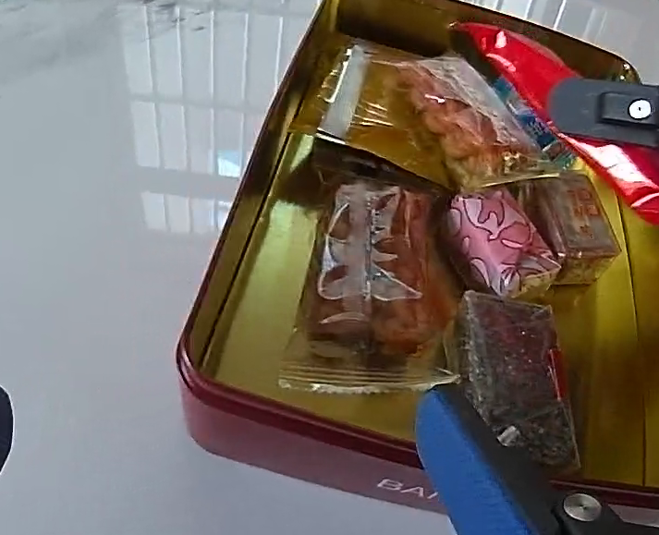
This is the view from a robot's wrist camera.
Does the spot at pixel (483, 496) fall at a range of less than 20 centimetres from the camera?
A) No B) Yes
B
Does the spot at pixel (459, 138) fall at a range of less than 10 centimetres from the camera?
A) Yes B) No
B
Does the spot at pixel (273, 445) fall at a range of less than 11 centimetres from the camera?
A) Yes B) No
B
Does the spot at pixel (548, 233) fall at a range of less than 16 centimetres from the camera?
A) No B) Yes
A
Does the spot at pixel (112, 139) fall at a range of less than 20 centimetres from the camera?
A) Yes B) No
B
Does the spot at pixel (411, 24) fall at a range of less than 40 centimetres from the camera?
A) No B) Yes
B
